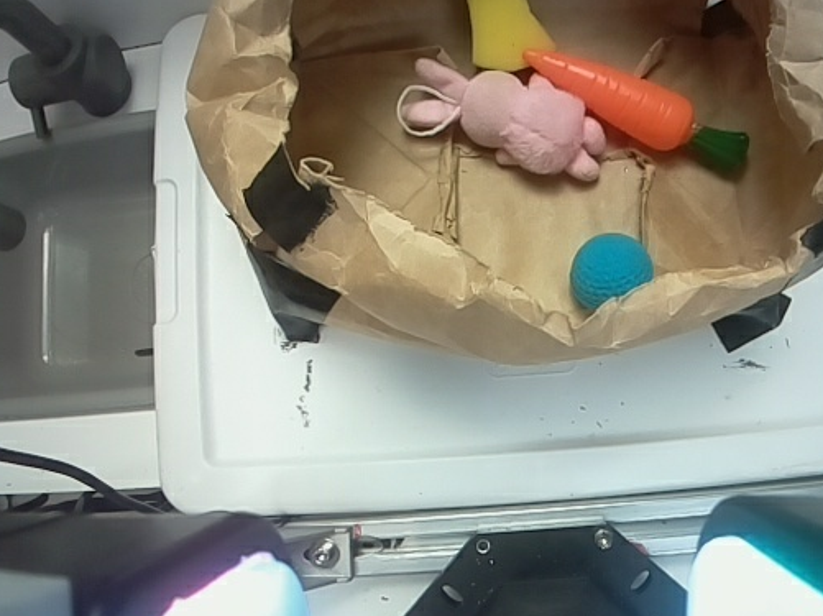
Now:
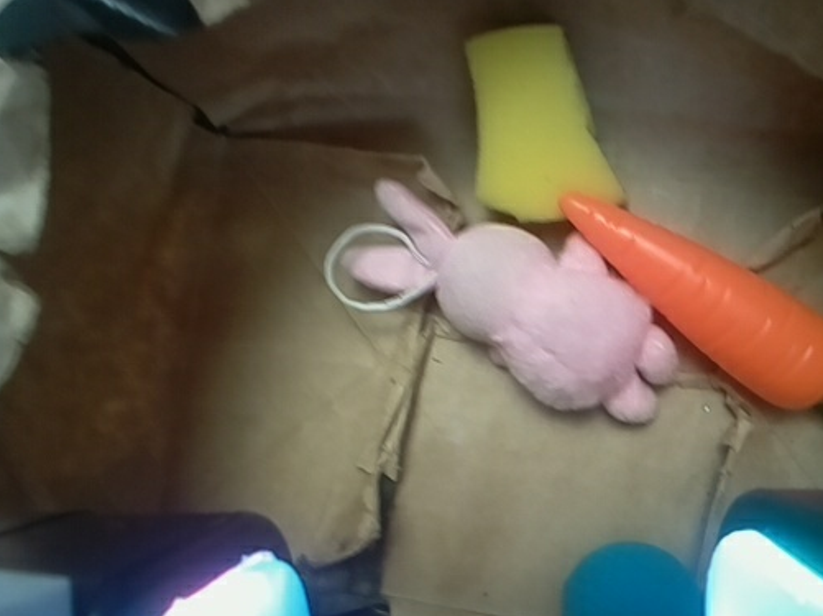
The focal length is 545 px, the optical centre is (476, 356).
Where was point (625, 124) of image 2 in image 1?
[547, 18]
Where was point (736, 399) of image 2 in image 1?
[641, 157]
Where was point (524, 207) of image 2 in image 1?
[502, 63]
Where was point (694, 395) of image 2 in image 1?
[618, 163]
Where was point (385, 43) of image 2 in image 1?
out of view
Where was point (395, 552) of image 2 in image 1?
hidden
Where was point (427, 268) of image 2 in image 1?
[454, 105]
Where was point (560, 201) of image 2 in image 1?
[523, 54]
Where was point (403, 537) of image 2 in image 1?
hidden
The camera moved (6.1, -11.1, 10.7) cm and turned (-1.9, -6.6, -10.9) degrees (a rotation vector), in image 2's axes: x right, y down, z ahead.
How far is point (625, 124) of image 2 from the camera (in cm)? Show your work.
Same point in image 1: (547, 18)
Lens distortion: too large to triangulate
Depth by eye ≈ 17.9 cm
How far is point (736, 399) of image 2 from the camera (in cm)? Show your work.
Same point in image 1: (641, 157)
Lens distortion: small
Corrected for the turn = (641, 157) rotated by (1.9, 6.6, 10.9) degrees = (754, 170)
Parallax in y = 170 - 399 = -229 px
Pixels from centre = 170 - 356 = -186 px
Depth = (focal length · move down - pixels from centre · move ahead) / parallax = (545 · (-11.1) - (-186) · 10.7) / (-229) = (-6049.5 - (-1990.2)) / (-229) = -4059.3 / (-229) = 17.7 cm
